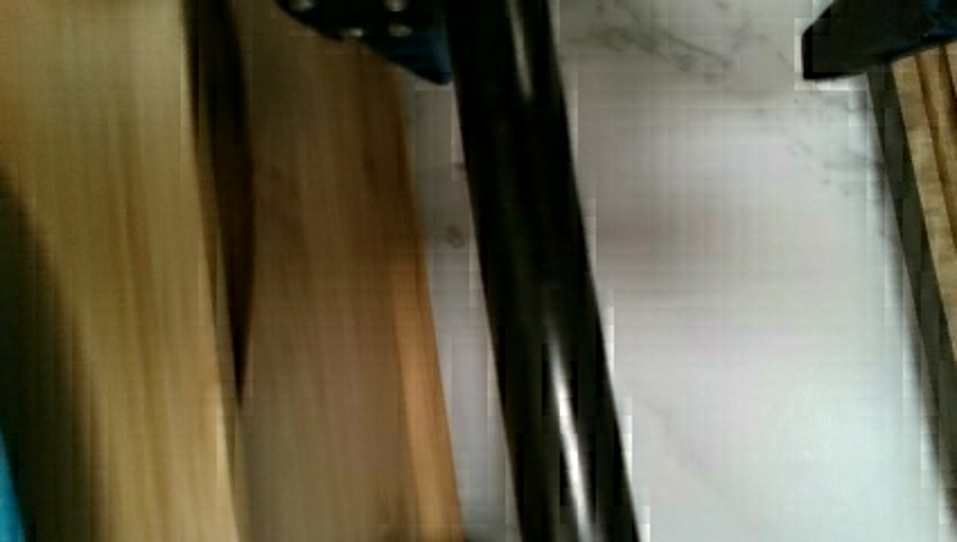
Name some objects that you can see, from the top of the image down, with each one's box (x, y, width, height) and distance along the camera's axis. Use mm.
- black metal tube: [445, 0, 194, 542]; 124 mm
- wooden board: [232, 0, 228, 542]; 147 mm
- wooden board: [0, 0, 242, 542]; 91 mm
- wooden tray: [0, 0, 460, 542]; 93 mm

